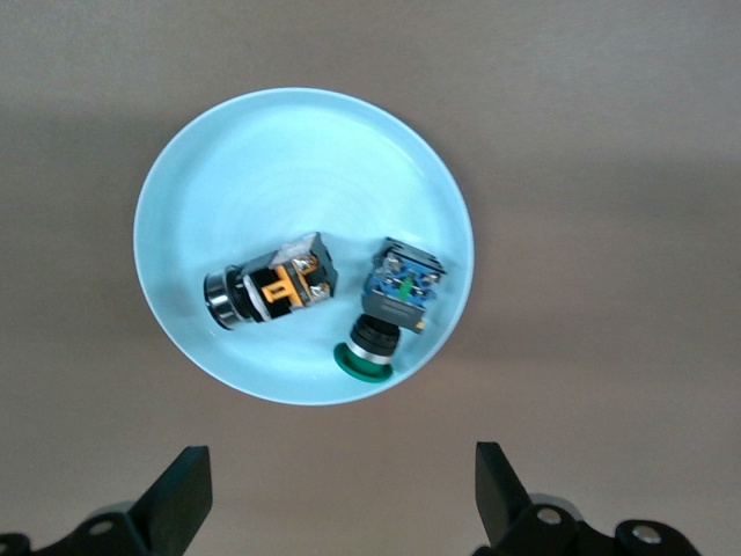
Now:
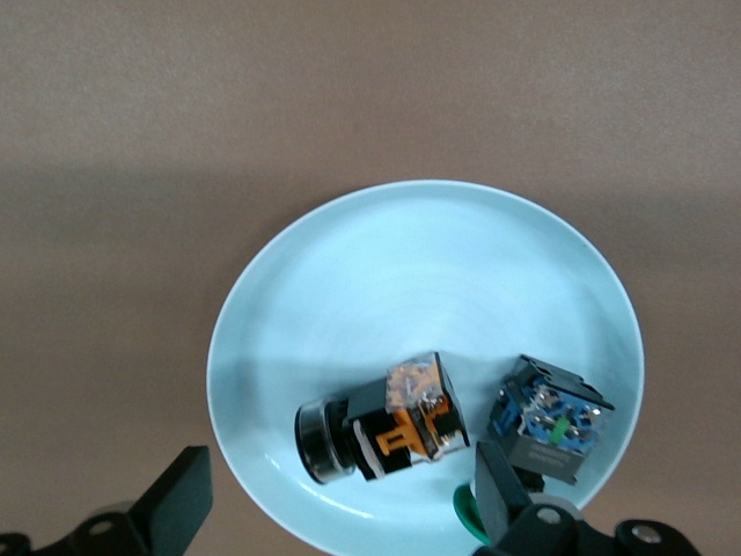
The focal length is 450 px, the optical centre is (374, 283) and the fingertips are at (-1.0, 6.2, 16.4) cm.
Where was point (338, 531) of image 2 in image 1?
[249, 377]
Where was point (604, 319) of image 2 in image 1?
[447, 209]
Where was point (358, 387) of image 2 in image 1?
[255, 258]
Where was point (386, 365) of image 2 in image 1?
[279, 243]
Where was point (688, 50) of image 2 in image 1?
out of view
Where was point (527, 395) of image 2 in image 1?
[382, 263]
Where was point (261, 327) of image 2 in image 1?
[177, 210]
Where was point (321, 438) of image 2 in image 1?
[224, 295]
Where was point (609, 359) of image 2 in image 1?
[451, 241]
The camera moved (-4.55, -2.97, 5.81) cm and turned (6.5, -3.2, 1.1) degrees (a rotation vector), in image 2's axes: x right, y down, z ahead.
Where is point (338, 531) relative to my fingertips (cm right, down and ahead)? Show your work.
Match in image 1: (249, 377)
Lens distortion: small
Corrected for the turn = (249, 377) rotated by (-6.5, 3.2, -1.1) degrees = (275, 432)
Disparity in y = 432 - 531 = -99 px
Pixels from centre = 432 - 283 = 149 px
Depth = (focal length × move down - pixels from centre × move ahead) / disparity = (450 × (-2.97) - 149 × 5.81) / (-99) = (-1336.5 - 865.69) / (-99) = -2202.19 / (-99) = 22.2 cm
Right of the camera = (x - centre x) × depth / focal length = (338 - 374) × 22.2 / 450 = -1.8 cm
Down from the camera = (y - centre y) × depth / focal length = (531 - 283) × 22.2 / 450 = 12.2 cm
From the fingertips = (right, down, depth) - fingertips = (-1.8, 12.2, 22.2) - (-1.0, 6.2, 16.4) = (-0.8, 6.0, 5.8) cm
If I closed now, would that point be between the fingertips? no
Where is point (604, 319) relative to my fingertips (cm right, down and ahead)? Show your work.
Match in image 1: (447, 209)
Lens distortion: small
Corrected for the turn = (447, 209) rotated by (-6.5, 3.2, -1.1) degrees = (471, 259)
Disparity in x = 471 - 604 = -133 px
Pixels from centre = 471 - 374 = 97 px
Depth = (focal length × move right - pixels from centre × move ahead) / disparity = (450 × (-4.55) - 97 × 5.81) / (-133) = (-2047.5 - 563.57) / (-133) = -2611.07 / (-133) = 19.6 cm
Right of the camera = (x - centre x) × depth / focal length = (604 - 374) × 19.6 / 450 = 10.0 cm
Down from the camera = (y - centre y) × depth / focal length = (319 - 283) × 19.6 / 450 = 1.6 cm
From the fingertips = (right, down, depth) - fingertips = (10.0, 1.6, 19.6) - (-1.0, 6.2, 16.4) = (11.0, -4.6, 3.2) cm
If I closed now, would that point be between the fingertips? no
